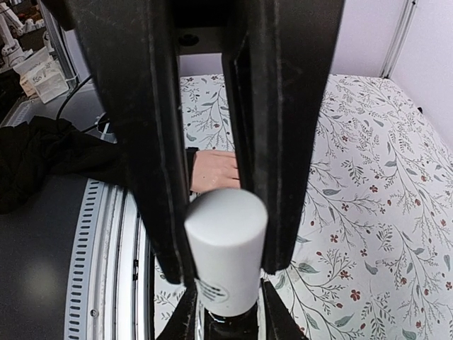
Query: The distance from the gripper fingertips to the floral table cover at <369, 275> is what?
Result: ~30.4cm
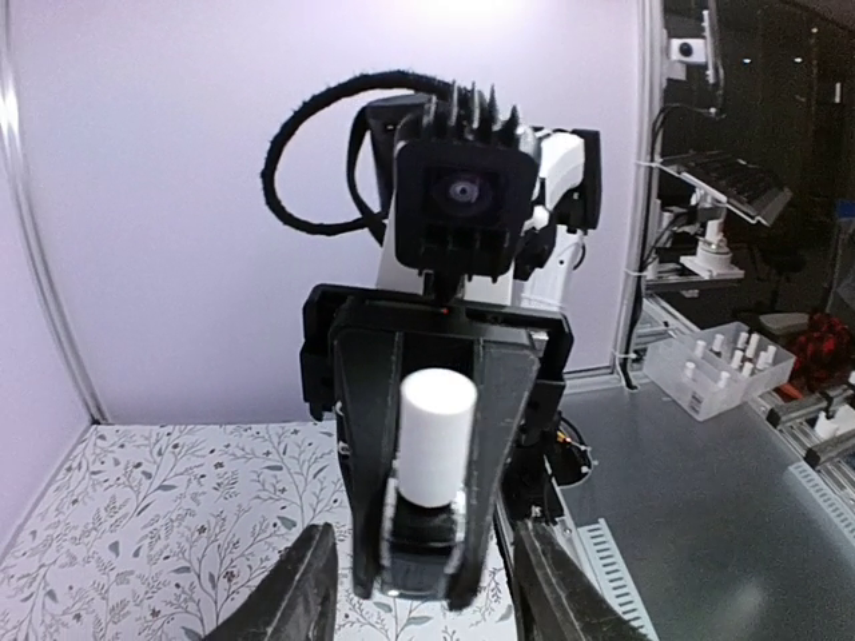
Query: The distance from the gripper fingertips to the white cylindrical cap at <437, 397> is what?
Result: ~3.4cm
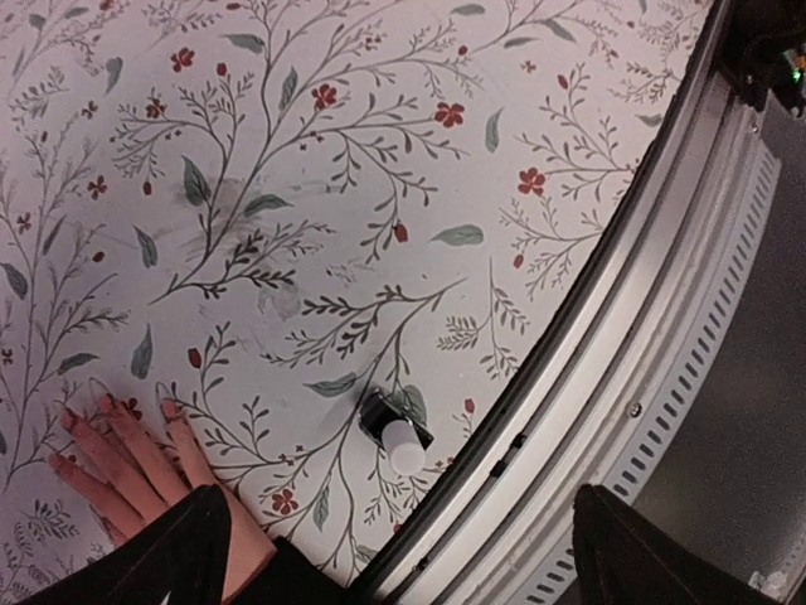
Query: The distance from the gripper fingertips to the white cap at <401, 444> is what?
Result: ~8.8cm
